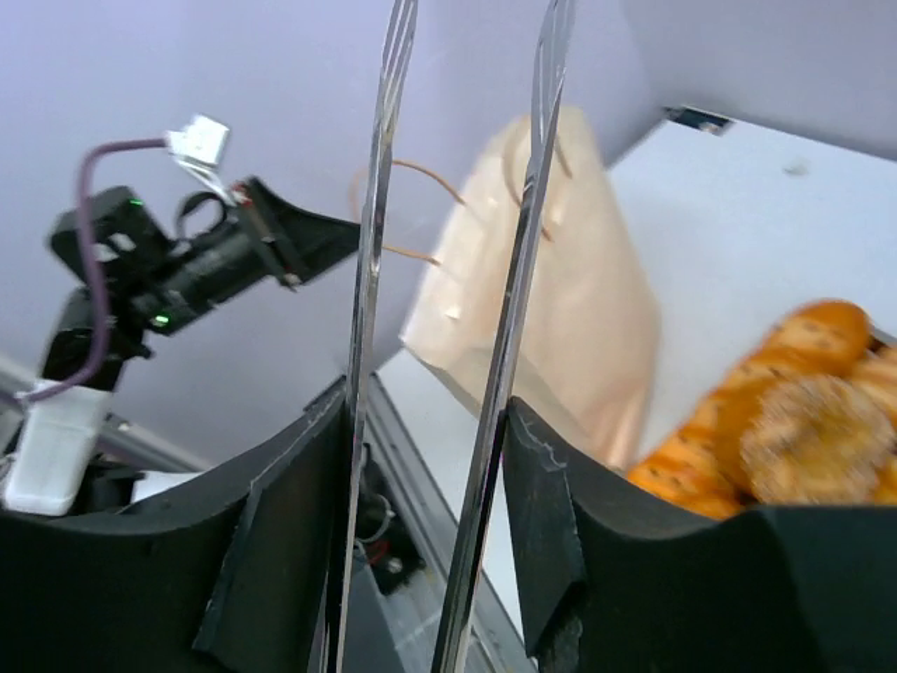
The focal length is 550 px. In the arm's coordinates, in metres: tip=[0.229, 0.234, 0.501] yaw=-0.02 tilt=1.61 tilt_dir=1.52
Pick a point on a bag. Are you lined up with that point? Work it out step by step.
Bag: pixel (559, 281)
Going straight down, the gripper lands: below the picture
Gap right in the picture ~ -0.016 m
Gap up in the picture ~ 0.286 m
Picture right, in the arm's axes = (cos(yaw), sin(yaw)) = (cos(-0.02), sin(-0.02)) = (1.000, -0.020)
Picture up, in the arm's axes = (-sin(yaw), cos(yaw)) = (0.020, 1.000)
Move = gap right * picture right + gap up * picture up = -0.016 * (1.000, -0.020) + 0.286 * (0.020, 1.000) = (-0.010, 0.286) m
Target = tip + move = (0.229, 0.234) + (-0.010, 0.286) = (0.219, 0.520) m
Distance to move = sqrt((-0.010)**2 + 0.286**2) = 0.286 m
Lined up (within 0.02 m)? 0.286 >= 0.02, so no
